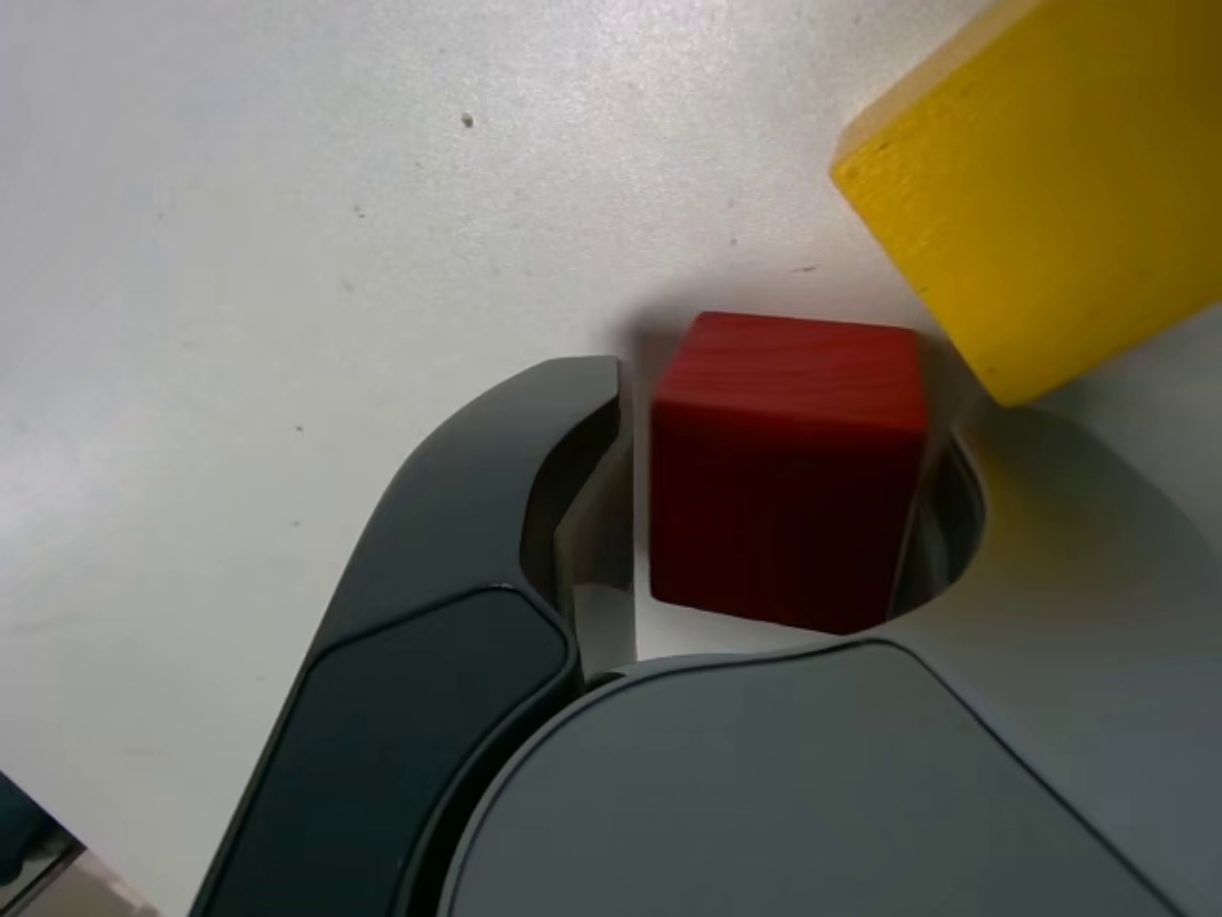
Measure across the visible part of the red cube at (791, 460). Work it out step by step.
True size: about 5.3 cm
Edges: (763, 619), (816, 322)
Apparent size = sqrt((816 - 763)^2 + (619 - 322)^2) = 302 px
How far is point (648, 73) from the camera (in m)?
0.124
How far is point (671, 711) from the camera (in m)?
0.061
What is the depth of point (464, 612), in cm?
7.5
